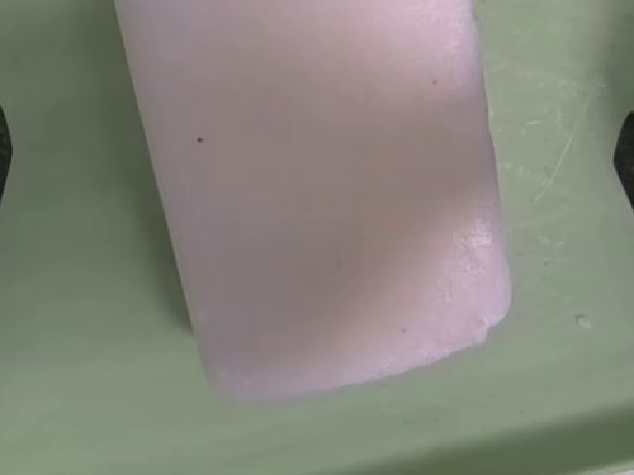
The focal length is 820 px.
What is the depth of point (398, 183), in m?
0.143
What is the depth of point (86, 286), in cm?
17.3
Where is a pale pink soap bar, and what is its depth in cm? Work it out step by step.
Pixel: (297, 24)
Edge pixels: (159, 187), (488, 118)
Apparent size = sqrt((488 - 159)**2 + (187 - 118)**2) = 336 px
Physical size ~ 5.8 cm
Depth = focal length * physical size / apparent size = 820 * 5.8 / 336 = 14.2 cm
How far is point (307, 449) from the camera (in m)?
0.184
